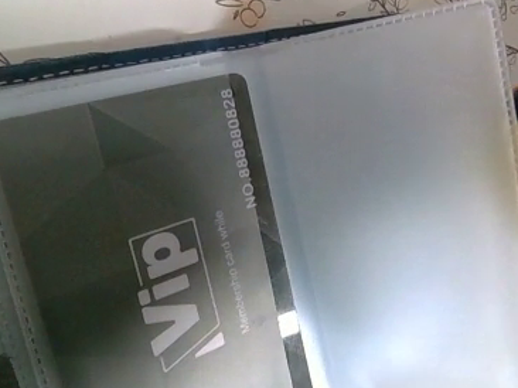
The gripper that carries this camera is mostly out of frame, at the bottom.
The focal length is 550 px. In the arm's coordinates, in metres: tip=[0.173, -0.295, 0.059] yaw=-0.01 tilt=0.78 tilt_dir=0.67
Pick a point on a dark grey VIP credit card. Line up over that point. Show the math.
Dark grey VIP credit card: pixel (150, 305)
Going straight down, the gripper lands at: (188, 337)
Gap right in the picture ≈ -0.009 m
Gap up in the picture ≈ 0.009 m
Picture right, in the arm's axes = (cos(yaw), sin(yaw)) = (cos(-0.01), sin(-0.01)) = (1.000, -0.010)
Picture up, in the arm's axes = (-sin(yaw), cos(yaw)) = (0.010, 1.000)
Move = gap right × picture right + gap up × picture up = -0.009 × (1.000, -0.010) + 0.009 × (0.010, 1.000) = (-0.009, 0.009) m
Target = tip + move = (0.173, -0.295) + (-0.009, 0.009) = (0.164, -0.286) m
Length of the move = √((-0.009)² + 0.009²) = 0.013 m
Lined up before the move (within 0.02 m)? 0.013 < 0.02, so yes
